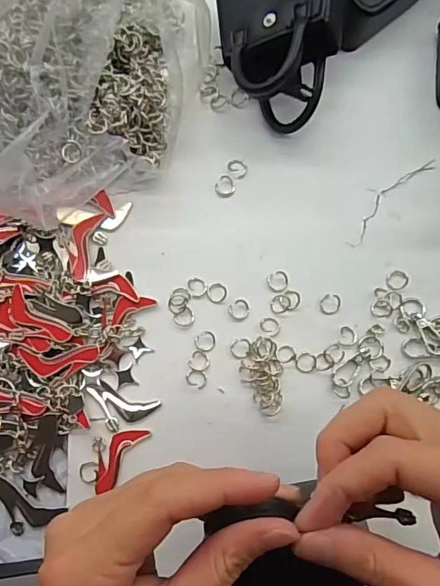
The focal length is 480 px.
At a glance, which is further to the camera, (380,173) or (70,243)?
(380,173)

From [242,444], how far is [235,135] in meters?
0.20

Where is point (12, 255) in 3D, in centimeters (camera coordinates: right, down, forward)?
(-13.0, -2.2, 29.8)

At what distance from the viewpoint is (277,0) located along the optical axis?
301 mm

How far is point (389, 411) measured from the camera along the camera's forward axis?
184 millimetres

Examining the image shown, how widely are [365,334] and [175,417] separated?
0.13m

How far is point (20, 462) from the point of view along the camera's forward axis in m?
0.27

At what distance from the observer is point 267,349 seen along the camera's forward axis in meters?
0.30

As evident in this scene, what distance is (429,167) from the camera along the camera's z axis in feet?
1.10

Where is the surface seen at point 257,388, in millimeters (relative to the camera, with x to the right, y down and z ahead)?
(23, 59, 288)

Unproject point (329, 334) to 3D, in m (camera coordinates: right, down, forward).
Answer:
(0.068, 0.027, 0.303)

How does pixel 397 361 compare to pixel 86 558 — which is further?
pixel 397 361

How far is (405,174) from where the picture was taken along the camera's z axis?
0.33m

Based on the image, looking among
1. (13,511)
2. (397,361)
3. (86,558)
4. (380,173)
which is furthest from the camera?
(380,173)

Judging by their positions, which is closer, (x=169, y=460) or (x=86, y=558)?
(x=86, y=558)

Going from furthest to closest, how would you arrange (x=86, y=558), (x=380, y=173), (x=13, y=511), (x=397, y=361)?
(x=380, y=173), (x=397, y=361), (x=13, y=511), (x=86, y=558)

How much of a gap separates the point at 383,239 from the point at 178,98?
0.15 meters

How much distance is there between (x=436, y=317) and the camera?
0.31 metres

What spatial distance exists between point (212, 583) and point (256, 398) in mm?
137

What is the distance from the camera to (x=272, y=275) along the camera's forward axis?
0.31 metres

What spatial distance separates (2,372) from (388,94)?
1.015ft

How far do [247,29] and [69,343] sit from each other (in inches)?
8.51

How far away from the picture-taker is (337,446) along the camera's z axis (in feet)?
0.60
